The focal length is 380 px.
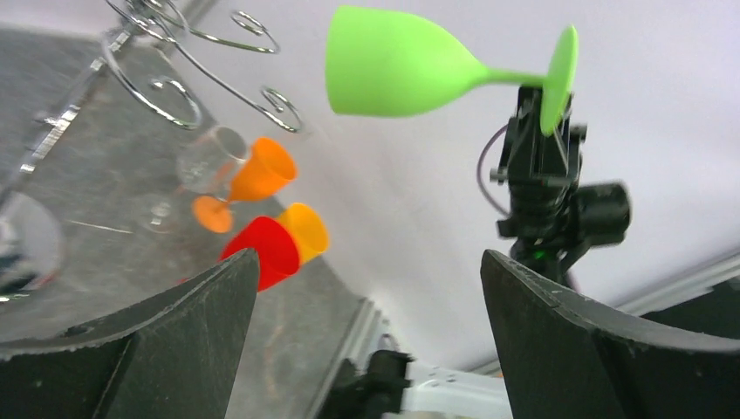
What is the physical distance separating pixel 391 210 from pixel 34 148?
1.944 ft

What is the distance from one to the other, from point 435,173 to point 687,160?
1.481 feet

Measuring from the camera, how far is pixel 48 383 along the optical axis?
52mm

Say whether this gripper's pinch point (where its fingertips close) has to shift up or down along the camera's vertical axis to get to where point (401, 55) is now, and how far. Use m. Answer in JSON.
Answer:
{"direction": "up", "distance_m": 0.124}

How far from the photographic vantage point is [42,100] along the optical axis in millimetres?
510

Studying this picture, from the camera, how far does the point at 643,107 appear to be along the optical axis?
66.1 cm

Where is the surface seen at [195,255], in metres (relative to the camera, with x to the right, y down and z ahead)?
(-0.275, 0.068, 0.574)

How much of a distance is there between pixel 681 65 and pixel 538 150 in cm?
51.3

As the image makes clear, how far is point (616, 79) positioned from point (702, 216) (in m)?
0.30

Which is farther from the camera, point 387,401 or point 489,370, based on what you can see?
point 489,370

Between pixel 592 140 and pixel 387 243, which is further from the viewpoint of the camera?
pixel 387 243

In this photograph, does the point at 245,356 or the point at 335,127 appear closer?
the point at 245,356

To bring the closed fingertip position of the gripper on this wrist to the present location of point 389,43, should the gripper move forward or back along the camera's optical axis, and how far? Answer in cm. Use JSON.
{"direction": "forward", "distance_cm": 10.6}

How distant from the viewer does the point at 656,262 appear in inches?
28.98

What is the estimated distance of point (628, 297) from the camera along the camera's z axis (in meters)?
0.77

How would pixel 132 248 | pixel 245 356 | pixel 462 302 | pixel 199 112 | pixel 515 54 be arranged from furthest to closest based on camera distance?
pixel 462 302
pixel 199 112
pixel 515 54
pixel 245 356
pixel 132 248

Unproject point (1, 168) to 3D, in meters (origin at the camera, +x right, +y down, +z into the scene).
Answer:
(-0.425, -0.048, 0.424)

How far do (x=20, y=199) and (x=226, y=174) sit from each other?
0.22m

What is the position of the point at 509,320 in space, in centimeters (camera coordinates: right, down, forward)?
(4.1, 3.4, 11.7)

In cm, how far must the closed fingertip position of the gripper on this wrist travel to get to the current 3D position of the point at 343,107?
17.0

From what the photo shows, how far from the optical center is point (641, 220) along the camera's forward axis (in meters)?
0.72

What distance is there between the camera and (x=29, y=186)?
437mm

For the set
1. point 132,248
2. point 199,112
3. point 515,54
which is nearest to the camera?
point 132,248

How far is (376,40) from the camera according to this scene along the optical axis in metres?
0.26

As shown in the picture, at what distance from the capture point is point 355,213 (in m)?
0.85

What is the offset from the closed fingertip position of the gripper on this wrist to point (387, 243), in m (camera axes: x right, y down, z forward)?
(0.029, 0.055, 0.707)
